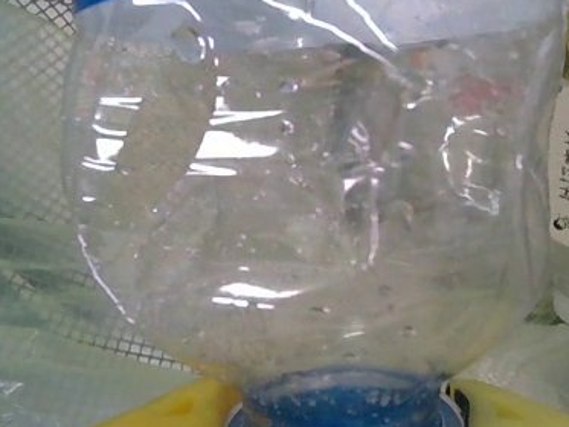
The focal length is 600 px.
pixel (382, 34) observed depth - 64 millimeters
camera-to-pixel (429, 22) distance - 64 millimeters
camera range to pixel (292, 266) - 67 millimeters
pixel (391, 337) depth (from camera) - 66 millimeters
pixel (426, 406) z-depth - 69 millimeters
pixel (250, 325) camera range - 66 millimeters
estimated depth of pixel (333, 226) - 67 millimeters
